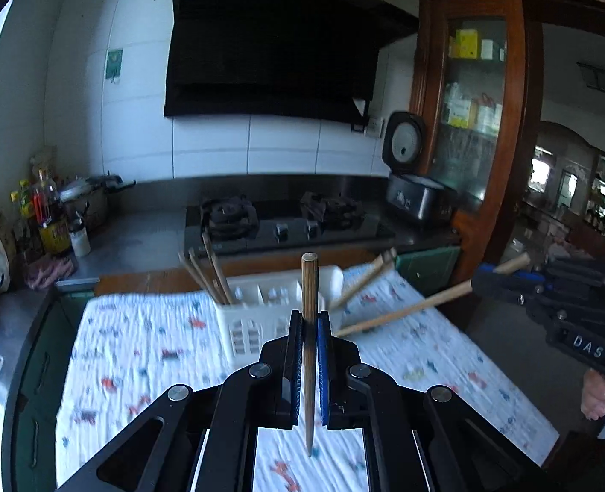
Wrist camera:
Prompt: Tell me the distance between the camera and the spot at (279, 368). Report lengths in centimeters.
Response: 8.5

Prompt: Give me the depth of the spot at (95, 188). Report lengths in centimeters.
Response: 71.8

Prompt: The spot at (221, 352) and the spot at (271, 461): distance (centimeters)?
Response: 20.7

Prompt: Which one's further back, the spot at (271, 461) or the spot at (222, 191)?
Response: spot at (222, 191)

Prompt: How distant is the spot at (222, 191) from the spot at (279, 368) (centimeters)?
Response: 109.1

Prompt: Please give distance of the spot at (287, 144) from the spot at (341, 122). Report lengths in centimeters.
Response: 28.6

